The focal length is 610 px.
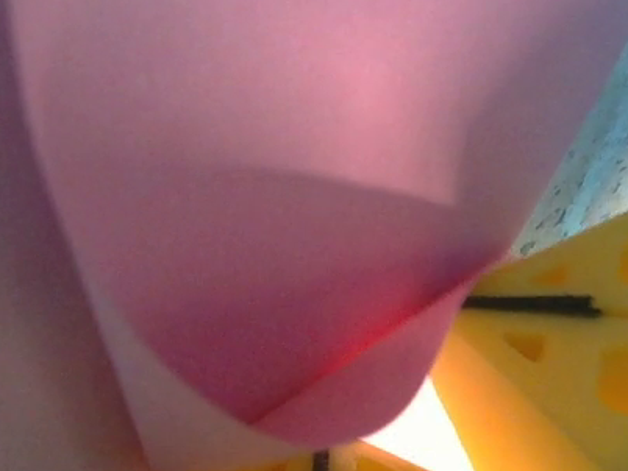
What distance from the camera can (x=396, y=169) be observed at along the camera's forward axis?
0.235ft

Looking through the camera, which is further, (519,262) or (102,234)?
(519,262)

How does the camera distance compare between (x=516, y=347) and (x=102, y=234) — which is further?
(x=516, y=347)

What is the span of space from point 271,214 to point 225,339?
0.015m

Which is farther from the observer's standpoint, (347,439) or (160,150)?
(347,439)

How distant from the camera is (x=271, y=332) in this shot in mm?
71

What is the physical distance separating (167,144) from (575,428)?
0.172ft

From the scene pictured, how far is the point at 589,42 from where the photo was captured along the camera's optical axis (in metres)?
0.087

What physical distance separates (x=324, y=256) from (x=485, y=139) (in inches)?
1.10

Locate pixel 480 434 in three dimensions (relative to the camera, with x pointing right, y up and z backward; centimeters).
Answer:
(2.3, -2.8, -8.4)

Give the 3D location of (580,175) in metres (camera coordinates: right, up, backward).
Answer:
(0.048, 0.011, -0.109)

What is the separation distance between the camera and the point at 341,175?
66 mm

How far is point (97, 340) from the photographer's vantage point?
55 millimetres

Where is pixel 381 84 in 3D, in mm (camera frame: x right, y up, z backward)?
(7, 16, -63)

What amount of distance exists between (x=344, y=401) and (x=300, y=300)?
2.2 centimetres

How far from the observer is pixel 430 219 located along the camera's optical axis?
82 mm

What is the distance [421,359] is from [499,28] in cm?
4.8

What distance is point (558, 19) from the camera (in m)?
0.078

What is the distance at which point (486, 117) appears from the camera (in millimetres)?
78

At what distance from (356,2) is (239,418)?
5.1cm

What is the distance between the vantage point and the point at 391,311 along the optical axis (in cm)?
8.6
